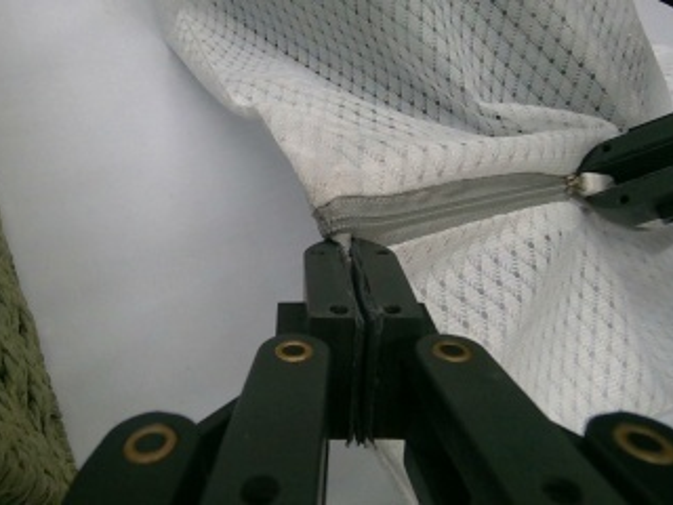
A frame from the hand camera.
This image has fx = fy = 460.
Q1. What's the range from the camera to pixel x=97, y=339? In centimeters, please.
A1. approximately 14.7 centimeters

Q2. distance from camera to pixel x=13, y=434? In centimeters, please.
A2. approximately 8.4 centimeters

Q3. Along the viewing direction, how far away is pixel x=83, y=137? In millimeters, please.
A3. approximately 202 millimeters

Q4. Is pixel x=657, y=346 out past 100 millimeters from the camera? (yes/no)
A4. yes

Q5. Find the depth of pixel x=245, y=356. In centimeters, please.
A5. approximately 15.3 centimeters

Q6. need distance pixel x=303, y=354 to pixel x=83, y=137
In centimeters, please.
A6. approximately 18.5 centimeters

